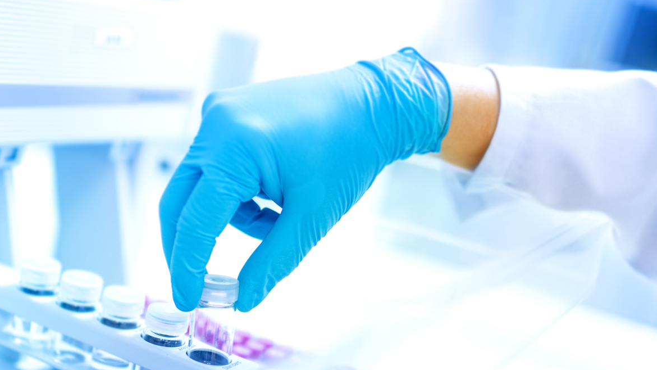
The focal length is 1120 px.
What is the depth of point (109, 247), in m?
0.811
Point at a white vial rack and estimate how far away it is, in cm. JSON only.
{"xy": [81, 329], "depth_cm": 59.6}
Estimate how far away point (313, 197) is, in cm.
59.3
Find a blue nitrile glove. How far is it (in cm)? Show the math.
Pixel: (294, 163)
Edge pixels: (167, 253), (433, 66)
Size in the image = √((433 − 167)² + (253 − 66)²) = 325 px
Real size ≈ 17.2 cm
Depth = focal length × real size / size in the image = 1120 × 17.2 / 325 = 59.3 cm
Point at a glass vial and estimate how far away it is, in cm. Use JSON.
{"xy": [121, 319], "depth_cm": 59.6}
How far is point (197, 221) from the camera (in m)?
0.564
